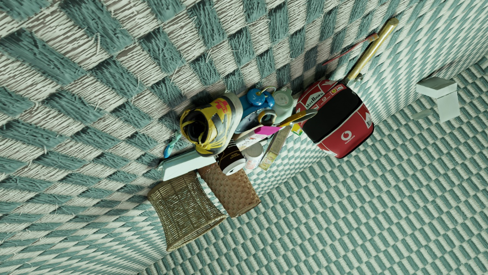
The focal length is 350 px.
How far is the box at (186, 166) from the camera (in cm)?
102.4
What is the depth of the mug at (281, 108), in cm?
100.5
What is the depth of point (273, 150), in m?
1.304
